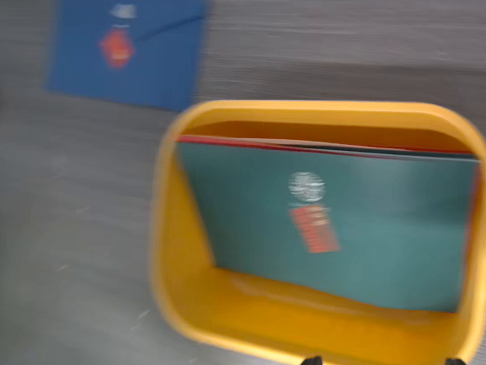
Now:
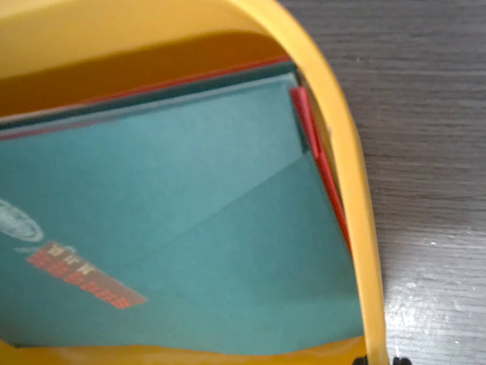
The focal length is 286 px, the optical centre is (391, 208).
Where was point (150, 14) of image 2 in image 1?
[393, 125]
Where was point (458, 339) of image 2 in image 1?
out of view
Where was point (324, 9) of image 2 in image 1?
hidden
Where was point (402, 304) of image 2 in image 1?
hidden
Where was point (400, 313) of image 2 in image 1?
hidden
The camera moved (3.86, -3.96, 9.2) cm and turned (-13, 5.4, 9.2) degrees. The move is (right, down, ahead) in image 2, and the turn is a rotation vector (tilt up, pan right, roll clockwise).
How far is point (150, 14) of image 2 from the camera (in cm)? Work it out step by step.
Match in image 1: (393, 125)
Lens distortion: small, but non-square pixels can throw off triangulation
Estimated depth ≈ 7.7 cm
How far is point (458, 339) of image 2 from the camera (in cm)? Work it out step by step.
Match in image 1: out of view, so can't triangulate
Estimated depth ≈ 14.9 cm
